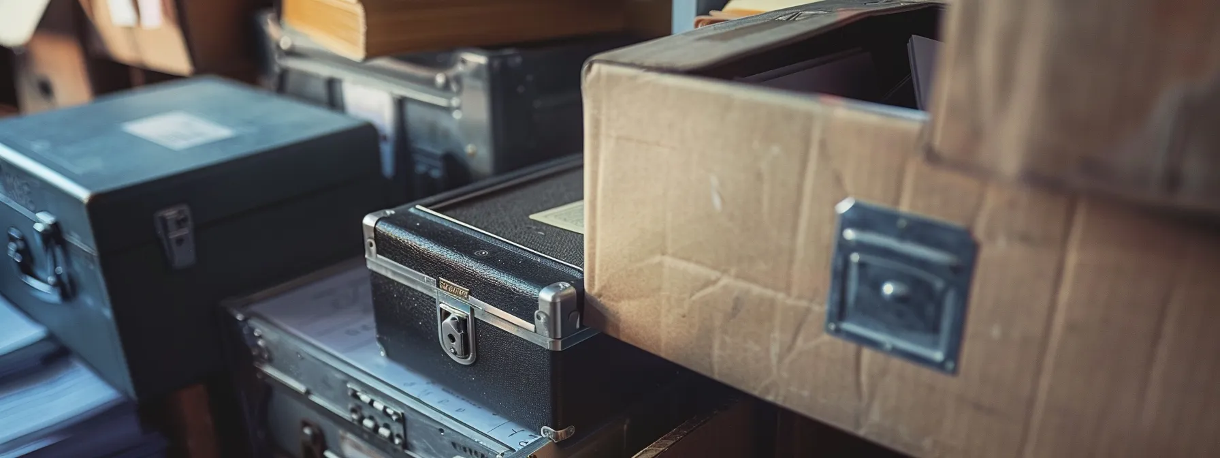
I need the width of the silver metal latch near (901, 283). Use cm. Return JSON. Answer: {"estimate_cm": 11}
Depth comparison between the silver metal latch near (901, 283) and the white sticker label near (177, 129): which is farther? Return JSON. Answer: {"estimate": "white sticker label"}
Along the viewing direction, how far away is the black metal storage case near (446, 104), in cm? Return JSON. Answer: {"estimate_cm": 137}
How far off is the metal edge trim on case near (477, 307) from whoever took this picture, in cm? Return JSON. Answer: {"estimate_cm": 105}
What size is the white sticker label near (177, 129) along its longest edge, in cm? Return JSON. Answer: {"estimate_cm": 12}
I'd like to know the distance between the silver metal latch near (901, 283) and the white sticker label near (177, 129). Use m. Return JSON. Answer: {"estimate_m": 0.89}
